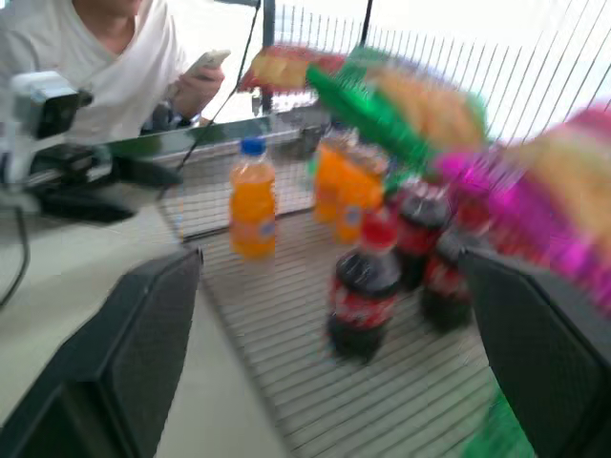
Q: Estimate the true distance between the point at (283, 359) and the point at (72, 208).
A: 237 millimetres
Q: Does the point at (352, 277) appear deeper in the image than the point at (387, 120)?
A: yes
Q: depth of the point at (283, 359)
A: 379 millimetres
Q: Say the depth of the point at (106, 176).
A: 353 millimetres
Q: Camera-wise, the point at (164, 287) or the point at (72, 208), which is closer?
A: the point at (164, 287)
